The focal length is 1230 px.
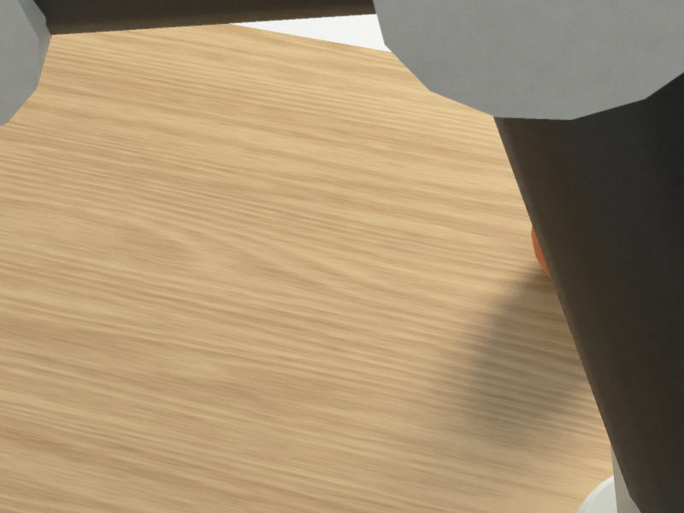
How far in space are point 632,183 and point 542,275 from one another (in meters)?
0.41

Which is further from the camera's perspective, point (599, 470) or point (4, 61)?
point (599, 470)

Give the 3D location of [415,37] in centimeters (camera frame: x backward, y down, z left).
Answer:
(-28.8, -5.1, -1.7)

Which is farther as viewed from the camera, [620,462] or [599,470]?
[599,470]

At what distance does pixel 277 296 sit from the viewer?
2.458 ft

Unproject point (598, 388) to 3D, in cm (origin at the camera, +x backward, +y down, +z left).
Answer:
(-45.3, 4.9, -9.4)

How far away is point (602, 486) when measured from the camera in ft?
2.07

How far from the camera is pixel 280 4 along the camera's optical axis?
0.32 meters

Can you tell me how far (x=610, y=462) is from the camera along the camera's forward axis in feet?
2.22

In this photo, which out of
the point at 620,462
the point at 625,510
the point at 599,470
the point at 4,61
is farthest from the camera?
the point at 599,470

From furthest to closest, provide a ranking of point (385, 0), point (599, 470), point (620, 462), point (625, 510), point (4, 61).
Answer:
point (599, 470), point (625, 510), point (620, 462), point (4, 61), point (385, 0)

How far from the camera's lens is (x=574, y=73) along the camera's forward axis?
295 millimetres

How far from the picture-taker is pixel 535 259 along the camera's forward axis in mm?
766

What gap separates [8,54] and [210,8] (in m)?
0.06

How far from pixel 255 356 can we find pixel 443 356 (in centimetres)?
11.0

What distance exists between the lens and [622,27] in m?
0.28

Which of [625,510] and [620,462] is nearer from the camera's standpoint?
[620,462]

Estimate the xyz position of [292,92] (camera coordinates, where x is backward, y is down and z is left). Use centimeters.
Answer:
(-85.8, -11.4, 3.4)

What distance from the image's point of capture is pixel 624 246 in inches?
14.42

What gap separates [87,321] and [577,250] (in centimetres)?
42.8

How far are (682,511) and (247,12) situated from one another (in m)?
0.29

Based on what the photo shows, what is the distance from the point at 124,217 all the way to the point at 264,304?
116 millimetres

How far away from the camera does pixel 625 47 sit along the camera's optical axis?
0.945 ft
